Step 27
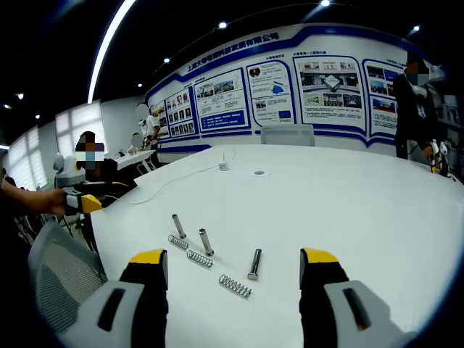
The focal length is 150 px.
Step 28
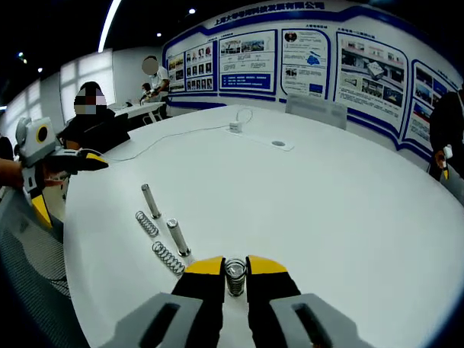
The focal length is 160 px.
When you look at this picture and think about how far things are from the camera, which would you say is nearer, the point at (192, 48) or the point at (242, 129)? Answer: point at (242, 129)
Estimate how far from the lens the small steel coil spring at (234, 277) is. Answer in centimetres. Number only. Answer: 10
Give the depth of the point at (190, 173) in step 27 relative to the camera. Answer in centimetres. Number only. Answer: 72
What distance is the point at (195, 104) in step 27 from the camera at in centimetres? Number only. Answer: 281
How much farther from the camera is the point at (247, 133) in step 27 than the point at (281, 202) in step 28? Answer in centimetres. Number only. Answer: 224
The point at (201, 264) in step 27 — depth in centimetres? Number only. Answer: 23
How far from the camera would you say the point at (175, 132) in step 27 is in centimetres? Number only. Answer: 352
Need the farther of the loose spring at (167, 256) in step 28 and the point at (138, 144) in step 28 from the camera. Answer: point at (138, 144) in step 28
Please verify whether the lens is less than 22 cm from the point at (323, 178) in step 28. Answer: Nope.
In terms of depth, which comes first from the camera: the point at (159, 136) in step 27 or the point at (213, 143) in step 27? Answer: point at (213, 143) in step 27
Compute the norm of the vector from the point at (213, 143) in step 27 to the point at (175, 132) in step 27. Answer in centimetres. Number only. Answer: 126
